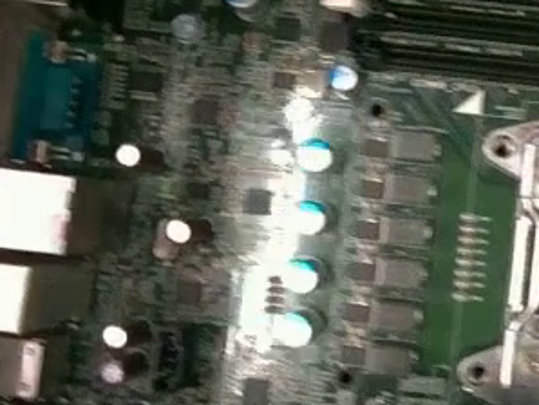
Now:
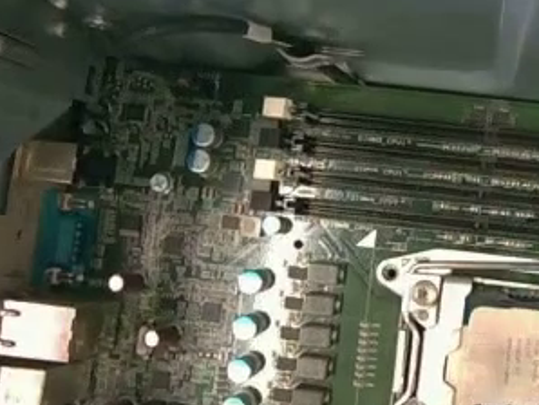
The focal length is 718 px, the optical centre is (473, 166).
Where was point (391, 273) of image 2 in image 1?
[503, 150]
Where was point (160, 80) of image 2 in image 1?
out of view
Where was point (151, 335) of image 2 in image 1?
[177, 226]
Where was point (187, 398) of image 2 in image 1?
[224, 318]
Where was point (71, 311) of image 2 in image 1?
[67, 182]
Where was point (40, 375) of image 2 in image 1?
[22, 273]
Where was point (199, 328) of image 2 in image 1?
[240, 223]
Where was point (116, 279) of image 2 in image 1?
[128, 149]
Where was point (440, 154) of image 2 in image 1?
out of view
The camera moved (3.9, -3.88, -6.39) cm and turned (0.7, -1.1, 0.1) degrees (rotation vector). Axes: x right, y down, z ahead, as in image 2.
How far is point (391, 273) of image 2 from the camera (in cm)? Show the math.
In image 1: (503, 150)
Lens distortion: small
Without the rotation = (503, 150) rotated by (-0.7, 1.1, -0.1) degrees = (517, 159)
Parallax in x = 517 - 391 = 126 px
Pixels from centre = 517 - 473 = 44 px
Depth = (focal length * move right - pixels from centre * move ahead) / parallax = (718 * 3.9 - 44 * (-6.39)) / 126 = (2800.2 - (-281.16)) / 126 = 3081.36 / 126 = 24.5 cm
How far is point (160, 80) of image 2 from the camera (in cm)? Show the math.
In image 1: out of view, so can't triangulate
Estimated depth ~ 25.2 cm
